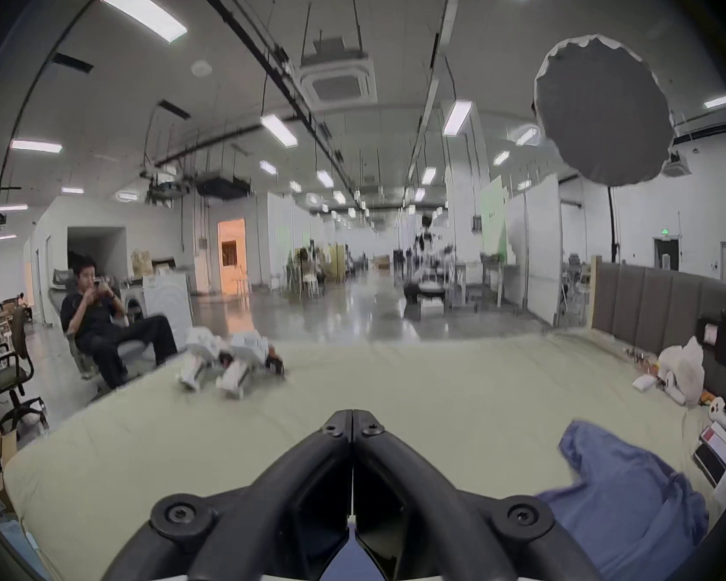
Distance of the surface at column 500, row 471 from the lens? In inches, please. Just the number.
12.1
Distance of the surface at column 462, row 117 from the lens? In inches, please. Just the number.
137.4
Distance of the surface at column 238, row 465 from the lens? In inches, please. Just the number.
13.3
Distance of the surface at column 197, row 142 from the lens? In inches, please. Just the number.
188.8
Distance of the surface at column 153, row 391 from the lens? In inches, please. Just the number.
21.7
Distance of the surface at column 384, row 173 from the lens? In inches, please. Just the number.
309.1
